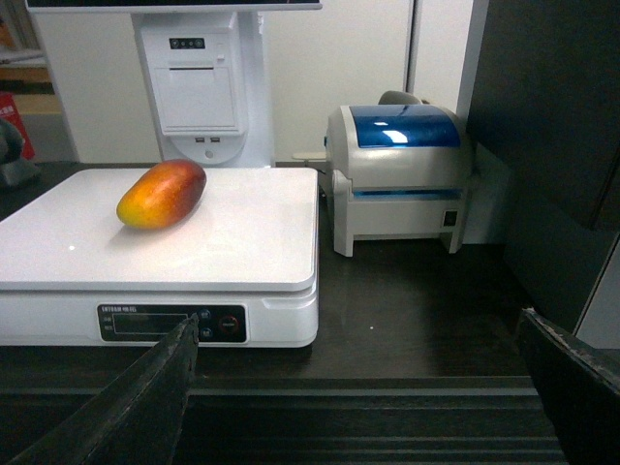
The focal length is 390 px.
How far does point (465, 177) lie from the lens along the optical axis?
47.7 cm

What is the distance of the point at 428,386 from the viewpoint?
1.176 ft

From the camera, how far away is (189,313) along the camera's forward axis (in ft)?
1.109

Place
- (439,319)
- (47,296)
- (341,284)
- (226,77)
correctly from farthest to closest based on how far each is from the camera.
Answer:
(226,77) → (341,284) → (439,319) → (47,296)

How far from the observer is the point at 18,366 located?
0.361 m

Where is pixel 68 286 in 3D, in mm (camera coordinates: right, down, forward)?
(-213, 39, 334)

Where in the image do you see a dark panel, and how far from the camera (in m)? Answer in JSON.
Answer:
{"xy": [552, 126], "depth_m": 0.298}

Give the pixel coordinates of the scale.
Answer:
[241,241]

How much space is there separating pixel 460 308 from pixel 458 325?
3.0 centimetres

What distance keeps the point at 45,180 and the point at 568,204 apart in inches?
34.10

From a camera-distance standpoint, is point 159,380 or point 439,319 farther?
point 439,319

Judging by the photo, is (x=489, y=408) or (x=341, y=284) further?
(x=341, y=284)

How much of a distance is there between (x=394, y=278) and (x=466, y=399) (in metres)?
0.162

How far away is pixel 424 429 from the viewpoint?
1.273ft

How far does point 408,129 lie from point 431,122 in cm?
3.4

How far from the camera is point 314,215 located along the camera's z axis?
0.446 metres

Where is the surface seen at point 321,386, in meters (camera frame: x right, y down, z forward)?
(0.004, 0.133, 0.357)

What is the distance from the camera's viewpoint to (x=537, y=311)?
0.431 meters

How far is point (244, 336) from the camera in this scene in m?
0.347
